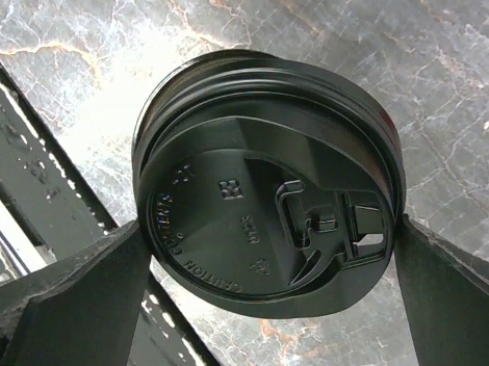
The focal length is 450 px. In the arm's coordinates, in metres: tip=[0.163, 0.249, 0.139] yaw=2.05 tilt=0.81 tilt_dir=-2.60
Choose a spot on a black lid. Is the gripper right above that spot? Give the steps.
Black lid: at (267, 156)
Going straight down, the gripper lands at: (271, 228)
Offset right in the picture ≈ 0.000 m
Offset up in the picture ≈ 0.025 m
Picture right, in the arm's axes = (cos(yaw), sin(yaw)) = (cos(2.05), sin(2.05)) = (-0.461, 0.887)
Picture up, in the arm's axes = (-sin(yaw), cos(yaw)) = (-0.887, -0.461)
Move = offset right × picture right + offset up × picture up = 0.000 × (-0.461, 0.887) + 0.025 × (-0.887, -0.461) = (-0.022, -0.012) m
Goal = tip + move = (0.163, 0.249) + (-0.022, -0.012) = (0.141, 0.237) m
Distance to move = √((-0.022)² + (-0.012)²) = 0.025 m
Lined up (within 0.02 m)? 0.025 ≥ 0.02, so no
